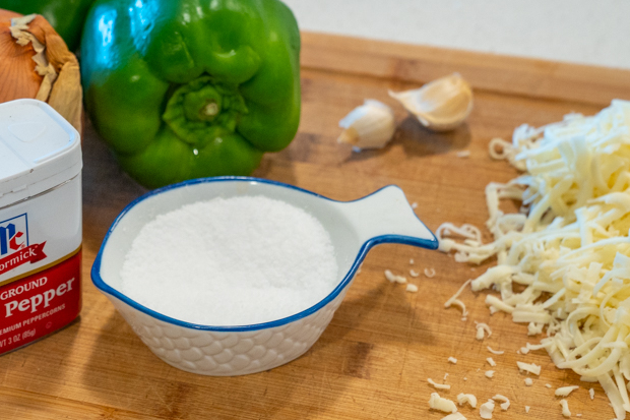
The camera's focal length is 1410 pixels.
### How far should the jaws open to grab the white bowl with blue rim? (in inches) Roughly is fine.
3 inches

